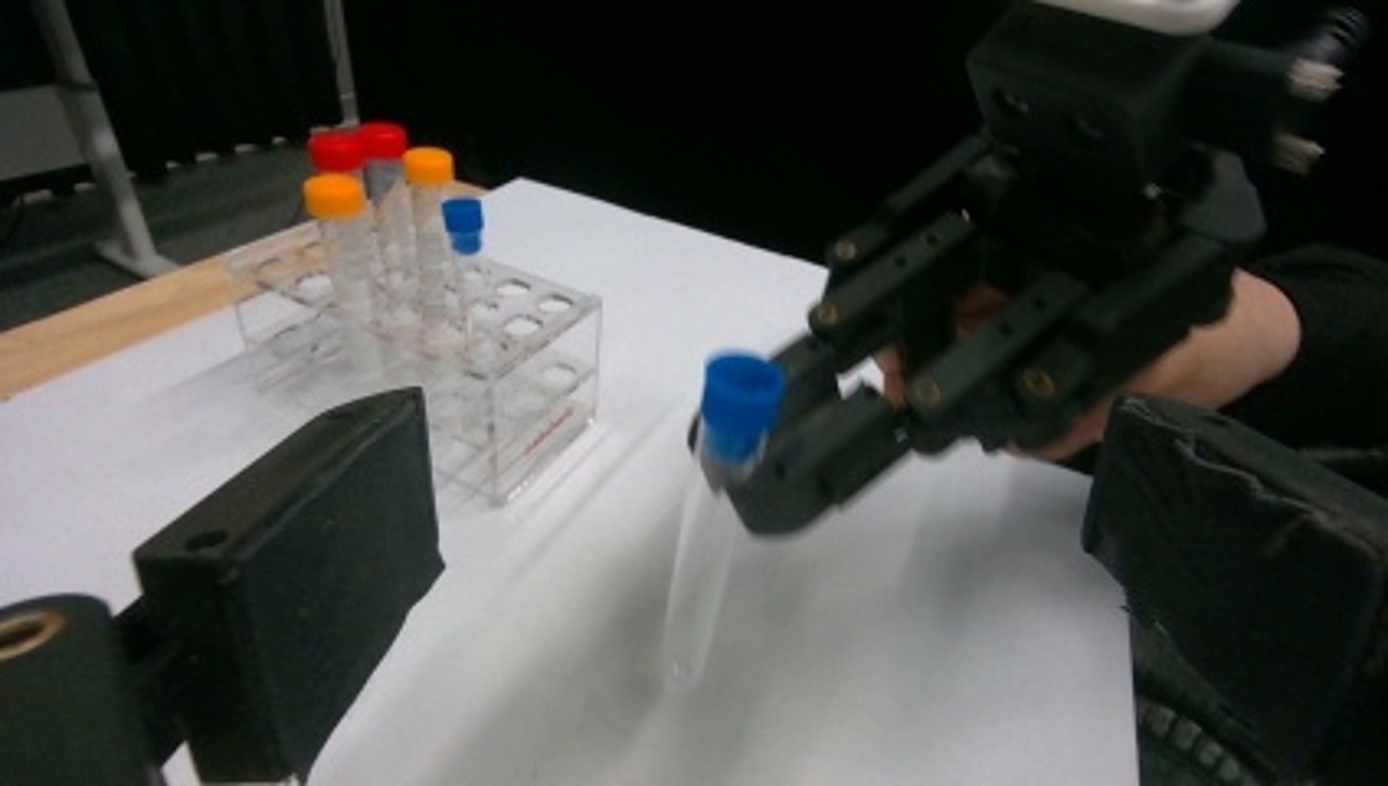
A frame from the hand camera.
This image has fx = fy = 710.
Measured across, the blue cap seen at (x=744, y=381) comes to 0.015 m.
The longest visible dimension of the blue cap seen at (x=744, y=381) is 0.022 m.
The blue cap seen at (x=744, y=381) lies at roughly 0.149 m from the camera.
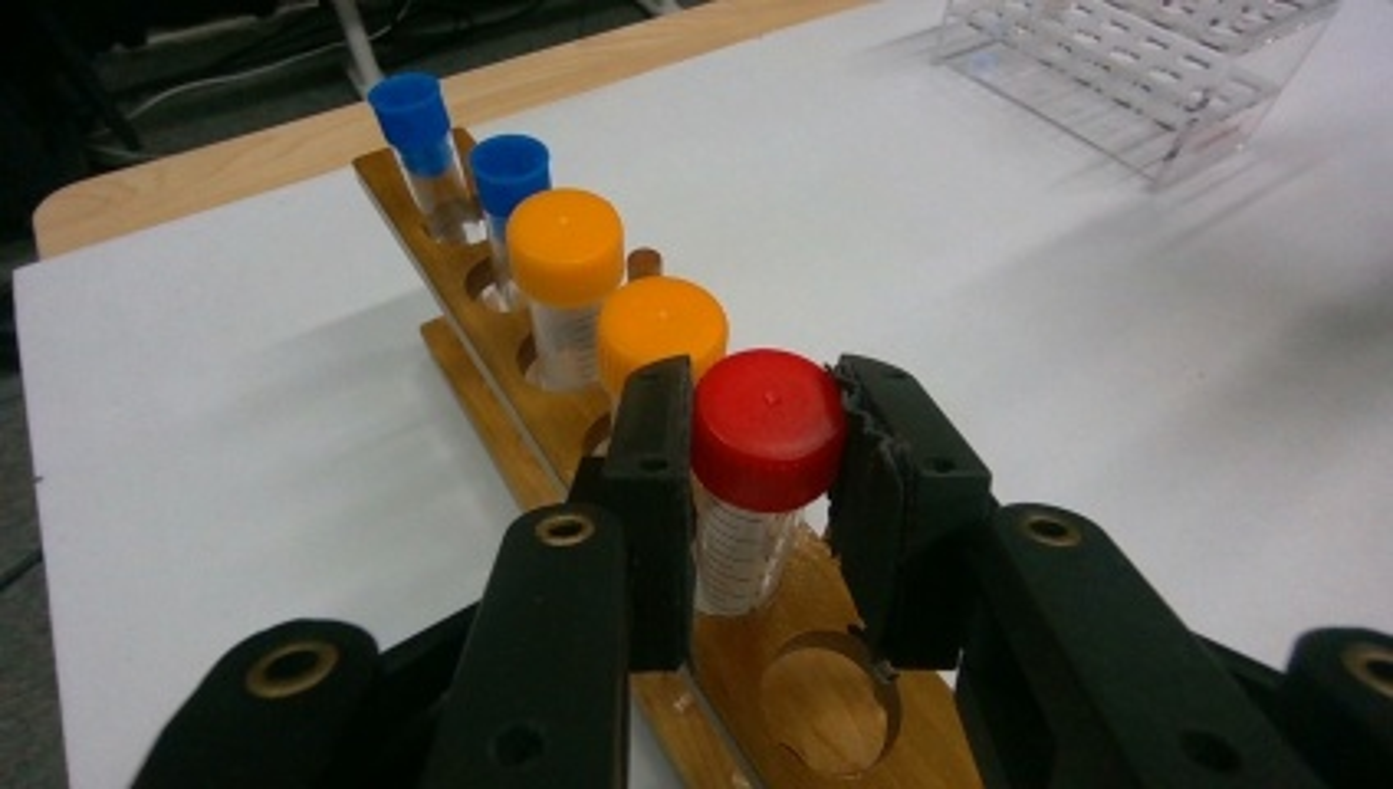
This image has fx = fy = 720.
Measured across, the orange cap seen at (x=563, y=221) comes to 0.020 m.
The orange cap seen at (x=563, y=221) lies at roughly 0.129 m from the camera.
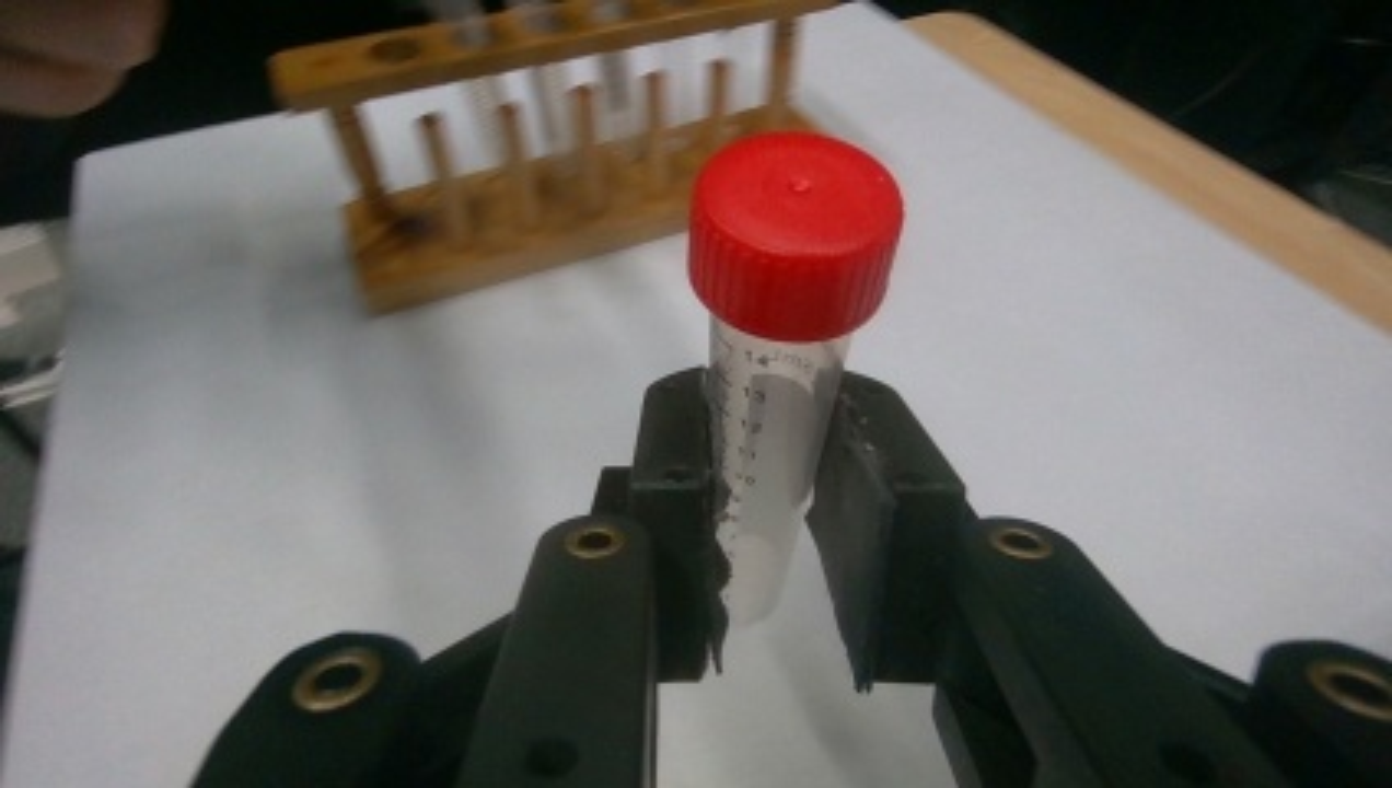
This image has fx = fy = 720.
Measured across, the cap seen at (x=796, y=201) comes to 0.017 m.
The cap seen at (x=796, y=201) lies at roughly 0.060 m from the camera.
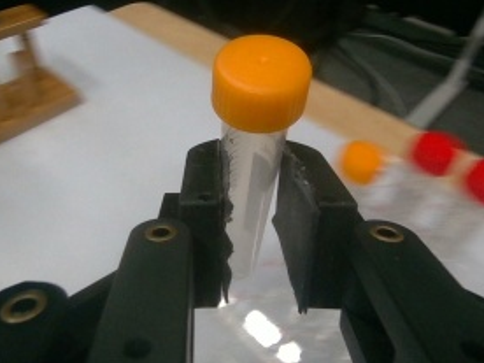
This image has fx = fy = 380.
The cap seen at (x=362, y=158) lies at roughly 0.176 m from the camera.
